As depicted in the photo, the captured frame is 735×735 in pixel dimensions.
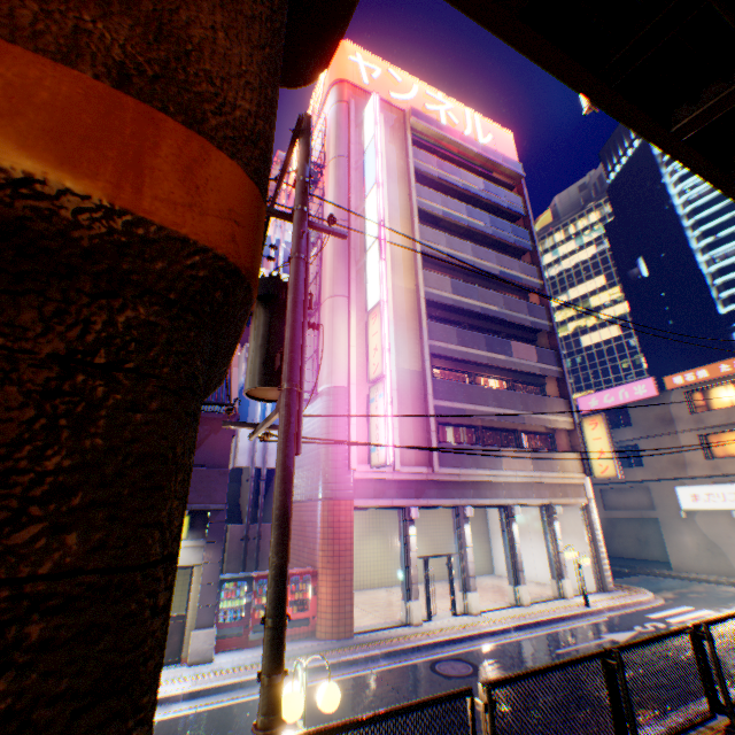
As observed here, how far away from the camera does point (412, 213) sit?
21.2 m

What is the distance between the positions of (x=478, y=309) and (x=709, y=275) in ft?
156

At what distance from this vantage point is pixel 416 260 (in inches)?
790

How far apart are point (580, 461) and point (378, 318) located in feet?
47.7

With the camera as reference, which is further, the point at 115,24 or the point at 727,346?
the point at 727,346

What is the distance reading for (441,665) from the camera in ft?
35.4

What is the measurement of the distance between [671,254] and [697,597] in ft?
170

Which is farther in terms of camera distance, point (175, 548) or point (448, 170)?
point (448, 170)

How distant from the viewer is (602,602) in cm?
1662

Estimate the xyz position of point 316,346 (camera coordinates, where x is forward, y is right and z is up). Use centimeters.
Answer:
(1781, -248, 103)

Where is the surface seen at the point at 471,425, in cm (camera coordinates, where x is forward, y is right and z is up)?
(1997, 565, -315)

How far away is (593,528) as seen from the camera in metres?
19.6

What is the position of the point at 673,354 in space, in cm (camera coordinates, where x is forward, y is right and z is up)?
(5034, 4193, 181)

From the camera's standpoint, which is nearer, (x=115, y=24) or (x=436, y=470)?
(x=115, y=24)

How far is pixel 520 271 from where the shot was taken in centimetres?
2428

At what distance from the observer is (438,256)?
21250mm

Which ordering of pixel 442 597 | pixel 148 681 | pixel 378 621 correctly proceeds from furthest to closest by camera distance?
pixel 442 597 → pixel 378 621 → pixel 148 681

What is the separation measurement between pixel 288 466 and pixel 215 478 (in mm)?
9030

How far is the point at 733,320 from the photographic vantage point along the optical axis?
4519 cm

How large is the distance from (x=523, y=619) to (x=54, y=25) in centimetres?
1844

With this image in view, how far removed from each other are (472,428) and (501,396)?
2336mm

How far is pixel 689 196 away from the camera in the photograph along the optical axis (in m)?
51.4

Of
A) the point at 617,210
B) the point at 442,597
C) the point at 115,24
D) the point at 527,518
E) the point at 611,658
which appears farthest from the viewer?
the point at 617,210
